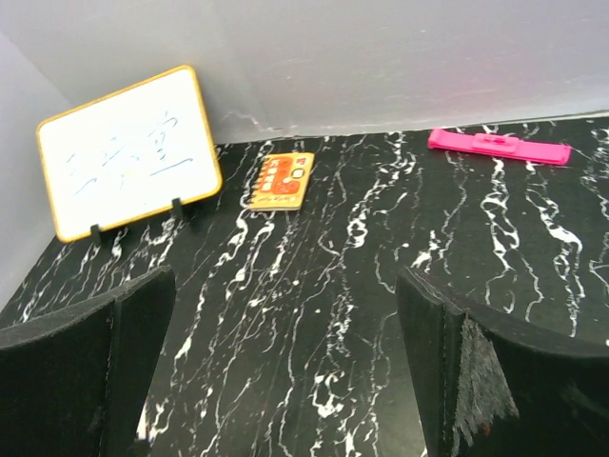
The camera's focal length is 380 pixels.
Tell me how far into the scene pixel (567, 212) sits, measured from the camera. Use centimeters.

39.0 centimeters

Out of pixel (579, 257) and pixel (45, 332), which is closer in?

pixel (45, 332)

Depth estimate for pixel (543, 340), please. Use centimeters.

7.3 centimeters

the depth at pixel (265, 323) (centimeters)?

43.1 centimeters

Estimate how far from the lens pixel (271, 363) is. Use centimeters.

40.1 centimeters

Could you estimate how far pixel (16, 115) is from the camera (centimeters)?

63.6 centimeters

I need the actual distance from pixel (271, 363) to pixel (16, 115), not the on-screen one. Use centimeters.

61.9 centimeters

